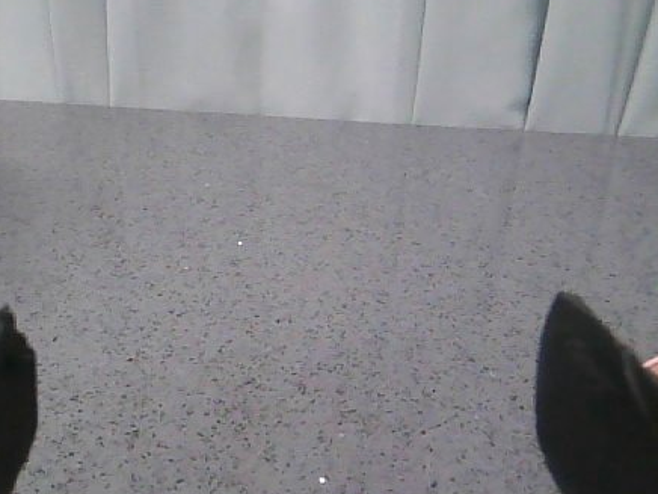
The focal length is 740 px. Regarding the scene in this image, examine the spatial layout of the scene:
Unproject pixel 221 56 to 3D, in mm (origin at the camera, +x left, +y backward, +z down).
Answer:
(111, -750, -196)

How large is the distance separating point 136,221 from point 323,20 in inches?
12.06

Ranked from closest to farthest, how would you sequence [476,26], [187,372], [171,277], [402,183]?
[187,372] → [171,277] → [402,183] → [476,26]

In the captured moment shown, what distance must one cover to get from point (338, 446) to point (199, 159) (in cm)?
37.1

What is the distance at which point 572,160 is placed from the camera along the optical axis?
703mm

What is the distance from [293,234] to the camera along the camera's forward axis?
54.7cm

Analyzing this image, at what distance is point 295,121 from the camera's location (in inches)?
30.19

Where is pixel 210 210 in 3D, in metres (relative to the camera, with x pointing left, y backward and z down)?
(0.093, -0.575, -0.028)

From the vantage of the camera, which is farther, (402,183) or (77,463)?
(402,183)

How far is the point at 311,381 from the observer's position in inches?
15.78

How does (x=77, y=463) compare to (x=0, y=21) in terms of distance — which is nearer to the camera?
(x=77, y=463)

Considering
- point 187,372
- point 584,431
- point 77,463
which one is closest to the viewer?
point 584,431

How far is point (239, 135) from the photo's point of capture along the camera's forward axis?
28.48 inches

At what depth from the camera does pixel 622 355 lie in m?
0.089

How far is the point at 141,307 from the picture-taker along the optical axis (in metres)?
0.455

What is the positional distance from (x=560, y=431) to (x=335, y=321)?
35.4 cm

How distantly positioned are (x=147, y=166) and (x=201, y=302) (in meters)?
0.227

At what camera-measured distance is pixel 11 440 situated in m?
0.090

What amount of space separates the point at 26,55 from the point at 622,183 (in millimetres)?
601

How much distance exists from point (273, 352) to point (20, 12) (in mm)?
519

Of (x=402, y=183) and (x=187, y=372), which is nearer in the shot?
(x=187, y=372)

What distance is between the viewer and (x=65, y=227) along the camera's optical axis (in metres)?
0.539

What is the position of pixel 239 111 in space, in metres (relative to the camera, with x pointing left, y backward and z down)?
(0.096, -0.780, -0.145)
